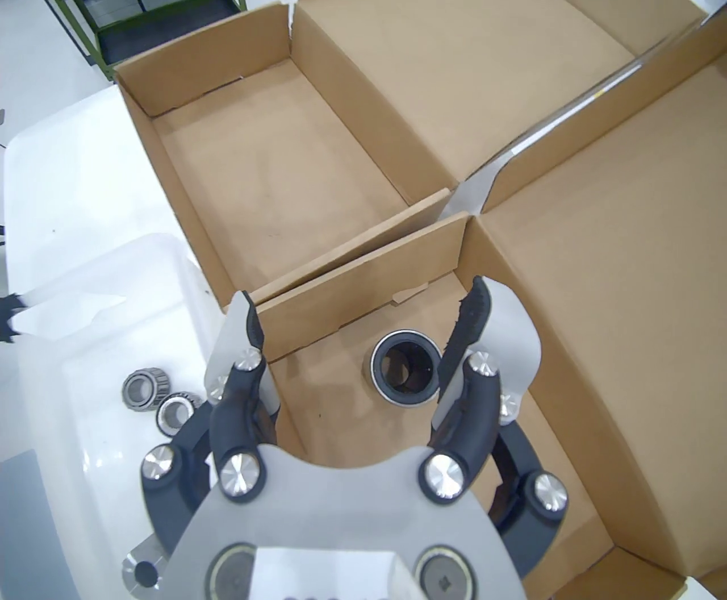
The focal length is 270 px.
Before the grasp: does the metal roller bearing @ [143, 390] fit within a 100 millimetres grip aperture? yes
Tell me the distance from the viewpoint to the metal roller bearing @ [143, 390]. 235 millimetres or so.
